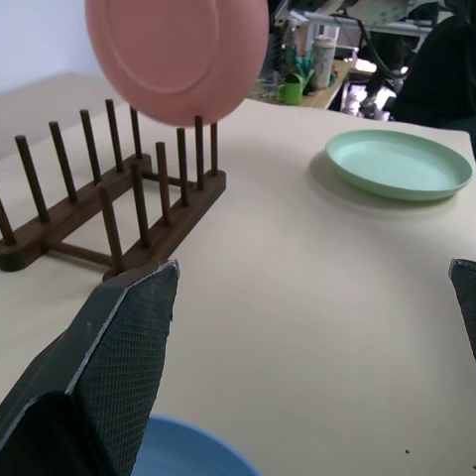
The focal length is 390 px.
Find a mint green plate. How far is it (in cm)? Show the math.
Position in the image: (392, 164)
Edge pixels: (327, 152), (470, 179)
Span in the image = sqrt((470 - 327)^2 + (179 - 152)^2) = 146 px
Actual span: about 18.6 cm
Distance from the camera = focal length * actual span / span in the image = 390 * 18.6 / 146 = 49.7 cm
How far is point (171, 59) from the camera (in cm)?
36.0
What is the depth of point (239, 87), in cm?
36.3
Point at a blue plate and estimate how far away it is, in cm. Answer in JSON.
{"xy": [195, 451], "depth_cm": 19.5}
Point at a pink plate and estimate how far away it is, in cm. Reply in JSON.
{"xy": [182, 59], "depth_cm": 35.7}
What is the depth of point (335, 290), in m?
0.328
